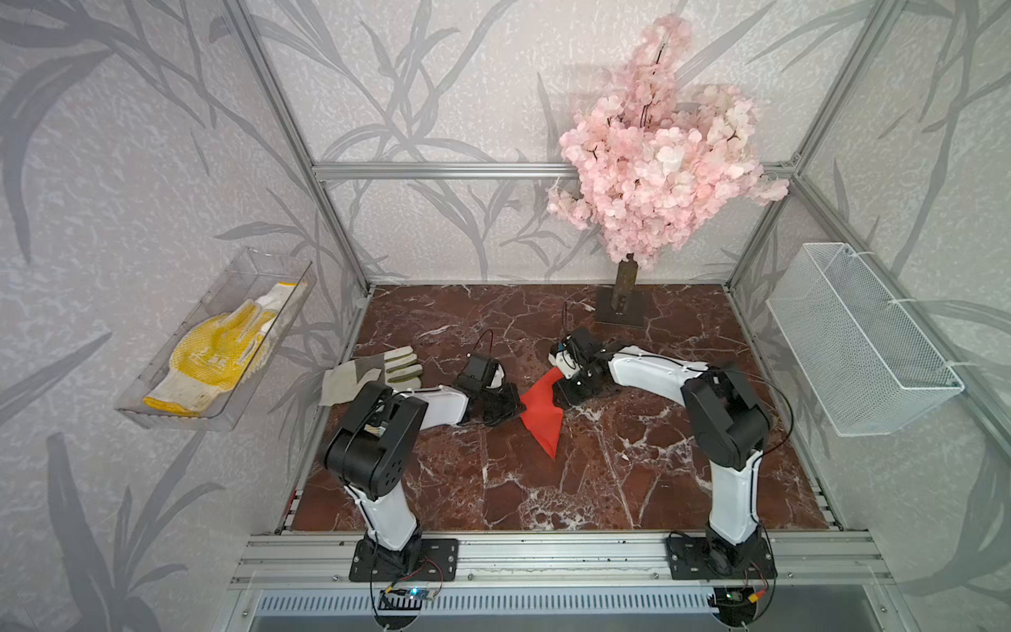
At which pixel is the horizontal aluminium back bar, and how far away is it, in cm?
(326, 171), 95.4 cm
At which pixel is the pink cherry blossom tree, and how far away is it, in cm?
(655, 167), 61.0 cm
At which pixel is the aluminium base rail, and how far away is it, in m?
(268, 561), 0.769 m
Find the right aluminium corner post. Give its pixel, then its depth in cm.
(883, 13), 71.6 cm
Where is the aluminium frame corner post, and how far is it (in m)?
(244, 9), 0.718 m
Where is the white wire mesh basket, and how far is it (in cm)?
(876, 375), 61.9 cm
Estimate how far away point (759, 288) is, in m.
1.164
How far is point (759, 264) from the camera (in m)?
1.158
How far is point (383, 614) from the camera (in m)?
0.699
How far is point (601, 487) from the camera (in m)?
0.840
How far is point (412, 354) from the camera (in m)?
1.051
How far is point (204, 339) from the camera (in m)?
0.638
